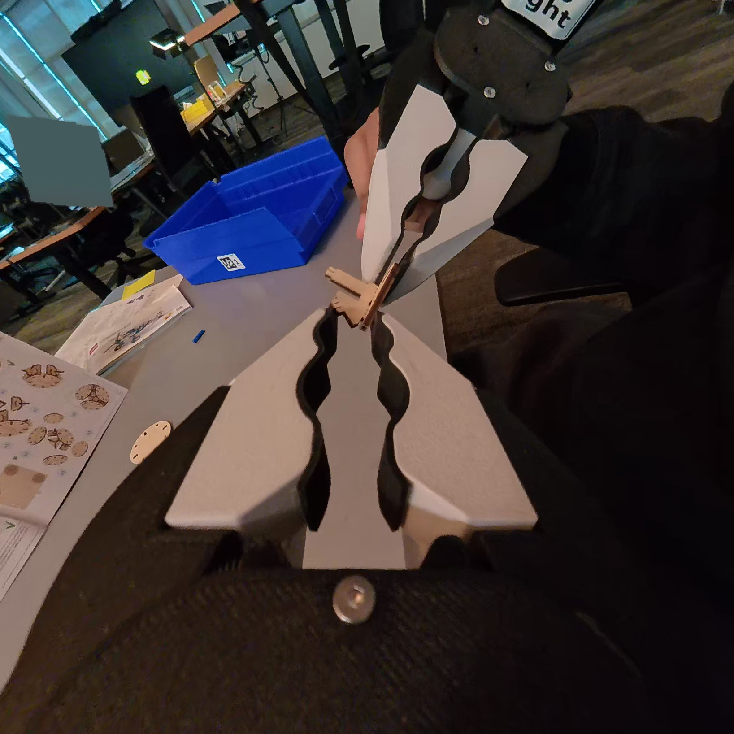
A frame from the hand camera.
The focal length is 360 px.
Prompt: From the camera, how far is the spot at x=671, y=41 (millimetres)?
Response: From the lens, the spot at x=671, y=41 is about 2019 mm away.

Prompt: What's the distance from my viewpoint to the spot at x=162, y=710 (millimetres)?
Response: The spot at x=162, y=710 sits 42 mm from the camera.

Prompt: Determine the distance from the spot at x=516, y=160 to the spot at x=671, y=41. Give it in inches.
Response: Taking depth into account, the spot at x=516, y=160 and the spot at x=671, y=41 are 120.0 in apart.

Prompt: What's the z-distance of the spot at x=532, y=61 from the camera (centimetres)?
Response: The z-distance from the camera to the spot at x=532, y=61 is 17.4 cm.

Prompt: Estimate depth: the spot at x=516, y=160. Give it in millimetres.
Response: In this image, the depth of the spot at x=516, y=160 is roughly 168 mm.

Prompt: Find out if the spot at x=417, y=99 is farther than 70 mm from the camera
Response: yes

